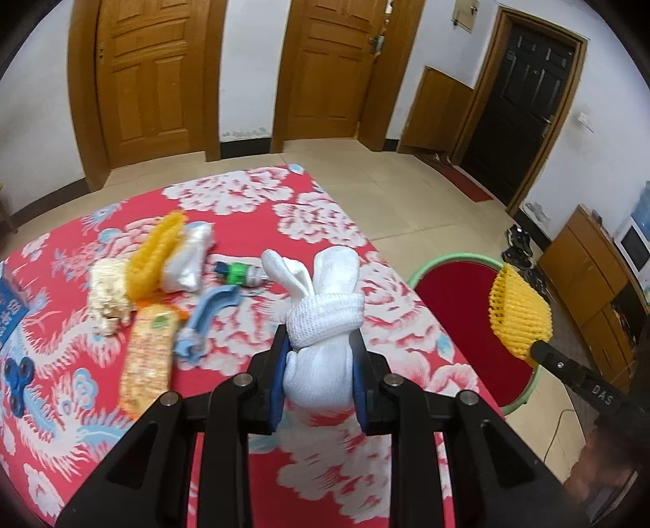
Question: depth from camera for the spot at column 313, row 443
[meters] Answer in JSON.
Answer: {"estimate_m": 0.140}

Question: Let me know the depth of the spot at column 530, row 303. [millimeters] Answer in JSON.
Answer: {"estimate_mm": 176}

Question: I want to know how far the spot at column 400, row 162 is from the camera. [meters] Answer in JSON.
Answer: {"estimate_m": 1.908}

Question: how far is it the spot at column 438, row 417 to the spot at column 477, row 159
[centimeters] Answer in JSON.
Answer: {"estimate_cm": 281.6}

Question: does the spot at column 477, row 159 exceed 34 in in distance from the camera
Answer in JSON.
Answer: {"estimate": true}

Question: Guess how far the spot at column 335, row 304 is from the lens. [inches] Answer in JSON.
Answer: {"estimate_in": 3.9}

